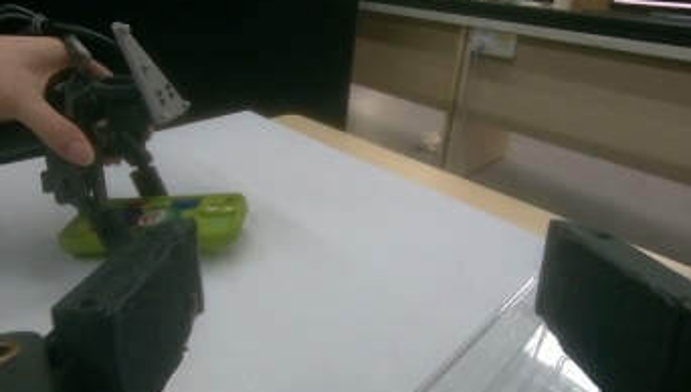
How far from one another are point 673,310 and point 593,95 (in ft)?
5.456

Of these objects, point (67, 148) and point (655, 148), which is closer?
point (67, 148)

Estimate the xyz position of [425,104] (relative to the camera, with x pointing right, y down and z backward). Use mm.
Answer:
(345, -399, -1943)

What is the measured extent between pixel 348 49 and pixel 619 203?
139.1cm

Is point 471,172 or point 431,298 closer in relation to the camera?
point 431,298

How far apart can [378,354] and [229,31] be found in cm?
132.5

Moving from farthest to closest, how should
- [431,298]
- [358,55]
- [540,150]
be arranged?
1. [540,150]
2. [358,55]
3. [431,298]

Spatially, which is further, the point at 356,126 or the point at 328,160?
the point at 356,126

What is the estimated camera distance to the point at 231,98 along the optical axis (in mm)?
1484

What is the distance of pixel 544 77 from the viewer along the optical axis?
5.186ft

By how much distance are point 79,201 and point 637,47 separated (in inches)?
60.47

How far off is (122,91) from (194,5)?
1.081 m

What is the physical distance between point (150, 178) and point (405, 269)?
25.1 centimetres

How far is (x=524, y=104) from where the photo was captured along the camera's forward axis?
1664 millimetres

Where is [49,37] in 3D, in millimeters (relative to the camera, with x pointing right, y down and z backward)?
(-223, -119, -325)

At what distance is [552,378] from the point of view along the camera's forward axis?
0.935 ft

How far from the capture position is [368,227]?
0.439 m

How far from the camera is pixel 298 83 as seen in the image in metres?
1.690

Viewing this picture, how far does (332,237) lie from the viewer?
0.417 metres

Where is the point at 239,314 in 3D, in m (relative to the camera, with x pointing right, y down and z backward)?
(-0.078, 0.087, -0.319)

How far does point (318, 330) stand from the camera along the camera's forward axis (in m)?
0.311

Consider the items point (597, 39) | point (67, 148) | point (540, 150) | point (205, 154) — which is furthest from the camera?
point (540, 150)

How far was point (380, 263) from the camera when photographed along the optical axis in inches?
15.19
